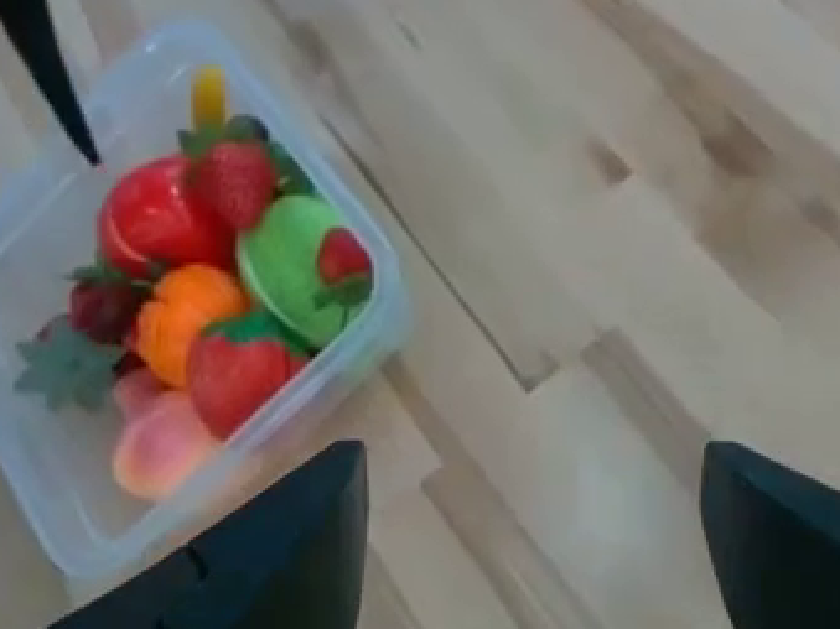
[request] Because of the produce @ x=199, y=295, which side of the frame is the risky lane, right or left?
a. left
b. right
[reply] a.
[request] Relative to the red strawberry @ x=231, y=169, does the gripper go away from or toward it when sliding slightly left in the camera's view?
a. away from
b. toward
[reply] b.
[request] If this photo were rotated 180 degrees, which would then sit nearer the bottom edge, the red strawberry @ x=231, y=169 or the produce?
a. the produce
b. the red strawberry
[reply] b.
